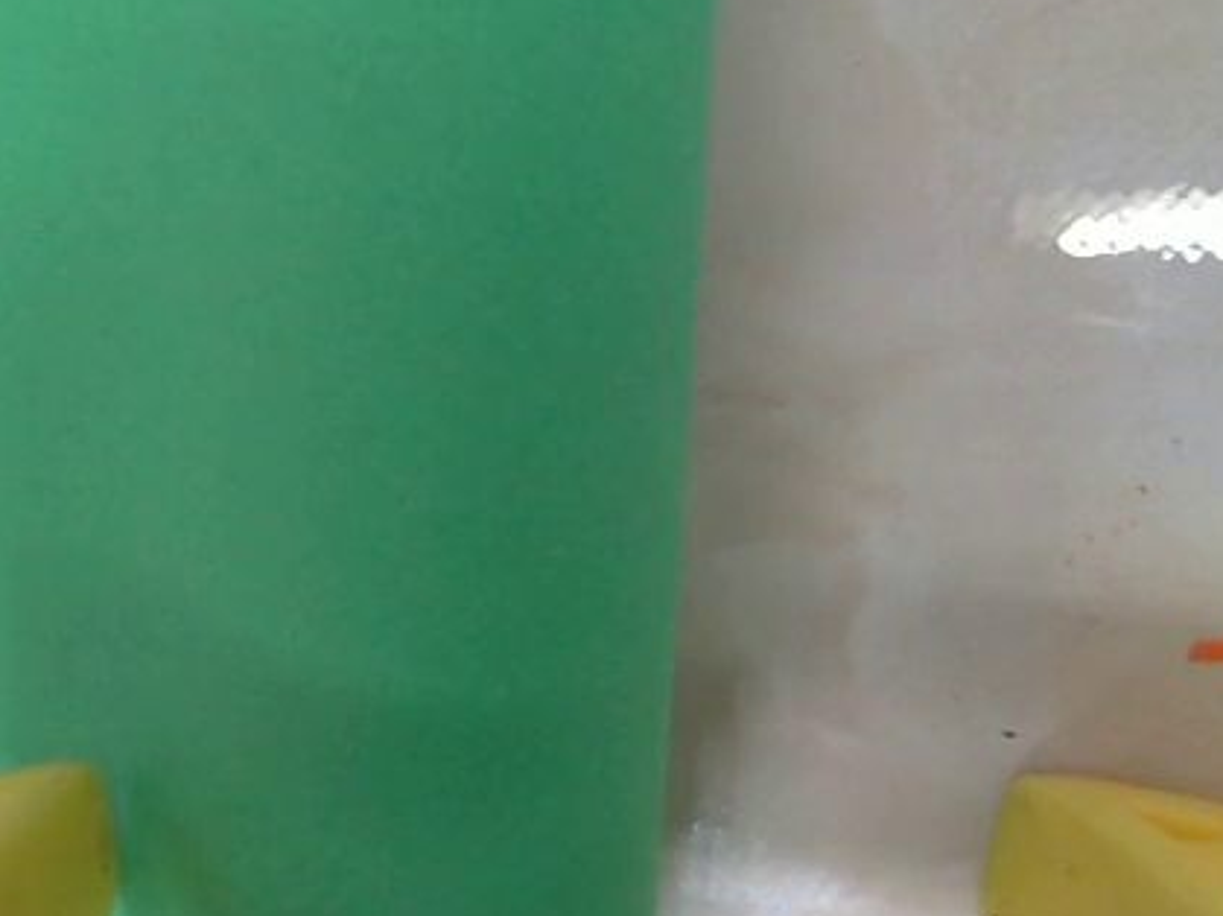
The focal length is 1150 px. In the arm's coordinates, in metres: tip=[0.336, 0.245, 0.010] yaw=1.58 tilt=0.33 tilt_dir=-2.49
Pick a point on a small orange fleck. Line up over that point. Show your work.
Small orange fleck: pixel (1209, 651)
Going straight down, the gripper lands at: (566, 818)
Error right in the image ≈ 0.048 m
Error up in the image ≈ 0.017 m
Image right, in the arm's axes = (cos(yaw), sin(yaw)) = (cos(1.58), sin(1.58)) = (-0.009, 1.000)
Image up, in the arm's axes = (-sin(yaw), cos(yaw)) = (-1.000, -0.009)
Move = error right * image right + error up * image up = 0.048 * (-0.009, 1.000) + 0.017 * (-1.000, -0.009) = (-0.017, 0.048) m
Target = tip + move = (0.336, 0.245) + (-0.017, 0.048) = (0.319, 0.293) m
Distance to move = sqrt((-0.017)^2 + 0.048^2) = 0.051 m
Lined up before the move (within 0.02 m)? 0.051 >= 0.02, so no
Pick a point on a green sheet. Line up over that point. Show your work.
Green sheet: pixel (217, 161)
Going straight down, the gripper lands at: (566, 818)
Error right in the image ≈ -0.021 m
Error up in the image ≈ 0.052 m
Image right, in the arm's axes = (cos(yaw), sin(yaw)) = (cos(1.58), sin(1.58)) = (-0.009, 1.000)
Image up, in the arm's axes = (-sin(yaw), cos(yaw)) = (-1.000, -0.009)
Move = error right * image right + error up * image up = -0.021 * (-0.009, 1.000) + 0.052 * (-1.000, -0.009) = (-0.052, -0.021) m
Target = tip + move = (0.336, 0.245) + (-0.052, -0.021) = (0.284, 0.224) m
Distance to move = sqrt((-0.052)^2 + (-0.021)^2) = 0.056 m
Lined up before the move (within 0.02 m)? 0.056 >= 0.02, so no
